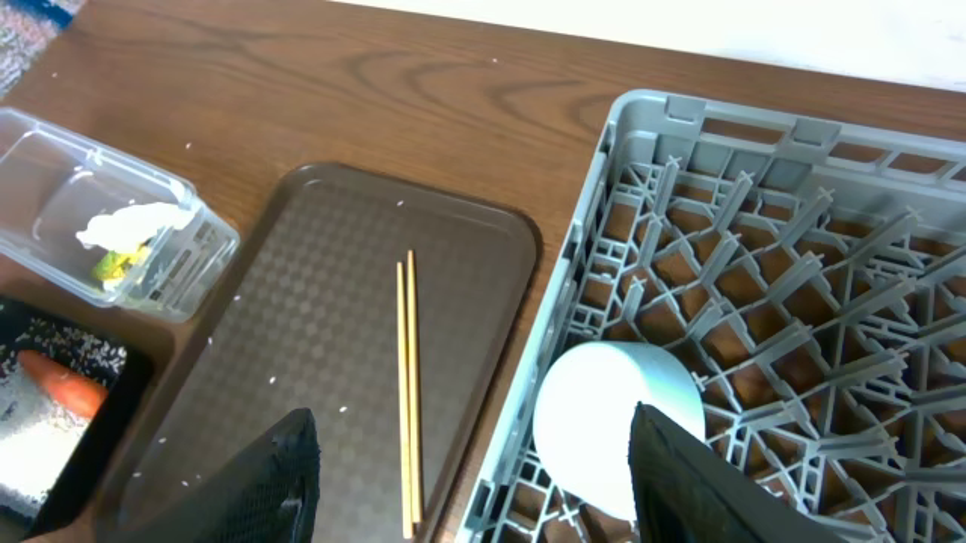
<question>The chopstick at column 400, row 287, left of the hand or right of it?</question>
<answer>Left, no doubt.</answer>
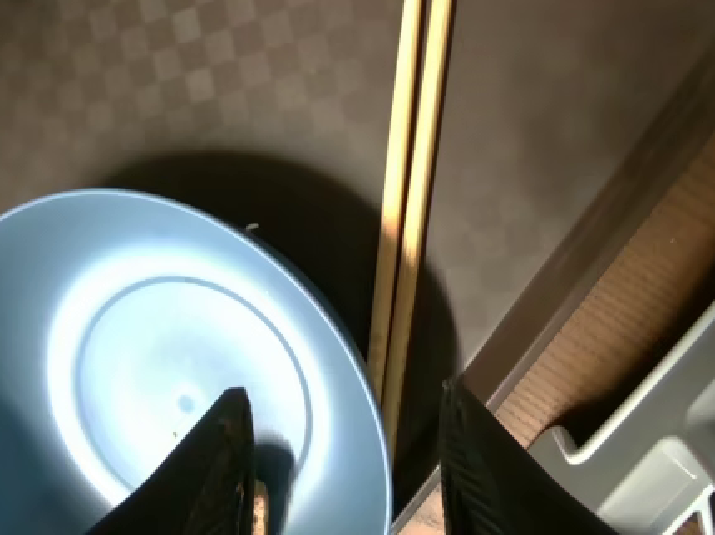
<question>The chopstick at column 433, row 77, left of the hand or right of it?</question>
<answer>Right, no doubt.</answer>
